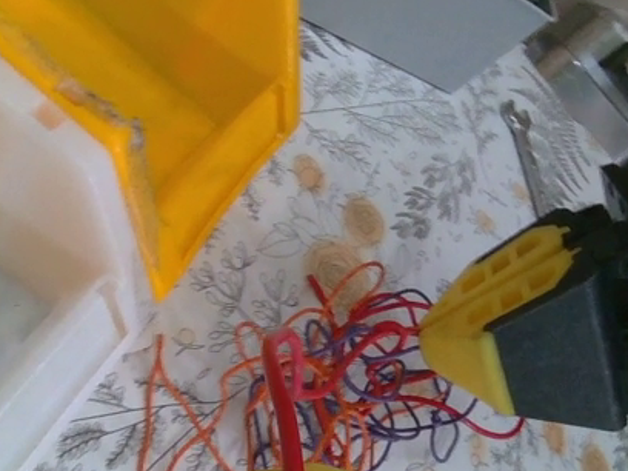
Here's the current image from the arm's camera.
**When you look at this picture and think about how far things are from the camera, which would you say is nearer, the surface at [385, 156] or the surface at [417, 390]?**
the surface at [417, 390]

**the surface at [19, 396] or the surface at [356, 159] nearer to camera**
the surface at [19, 396]

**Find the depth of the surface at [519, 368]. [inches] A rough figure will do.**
approx. 8 inches

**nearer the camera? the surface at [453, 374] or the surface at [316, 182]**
the surface at [453, 374]

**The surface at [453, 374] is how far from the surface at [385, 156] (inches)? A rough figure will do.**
approx. 7 inches

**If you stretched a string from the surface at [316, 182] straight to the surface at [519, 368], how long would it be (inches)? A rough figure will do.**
approx. 6 inches

